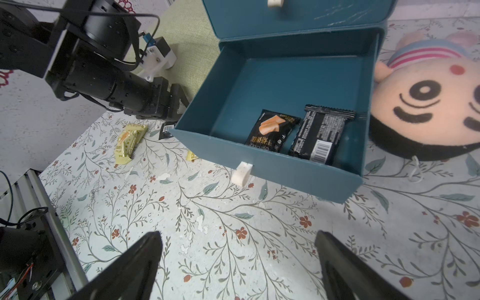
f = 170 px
**If the gripper's lateral error is its position minus the plush toy's, with leftward positive in the camera view, is that error negative or positive?
Options: negative | positive**
positive

**Suppose the black cookie packet at [274, 125] is pushed on its right side, camera view. Does it slide toward the plush toy?
Options: yes | no**
no

